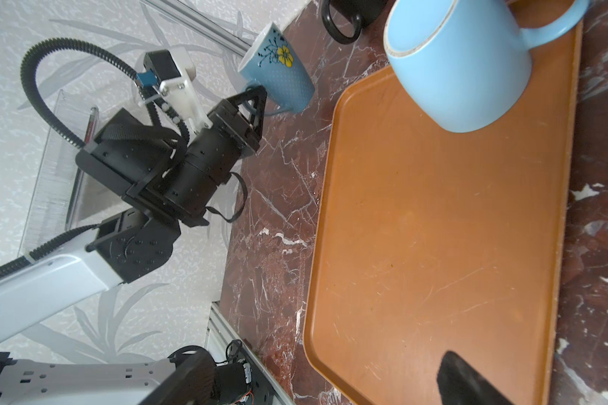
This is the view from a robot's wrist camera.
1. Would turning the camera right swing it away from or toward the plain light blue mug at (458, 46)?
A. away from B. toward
B
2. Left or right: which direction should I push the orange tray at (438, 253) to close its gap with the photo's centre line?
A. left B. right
A
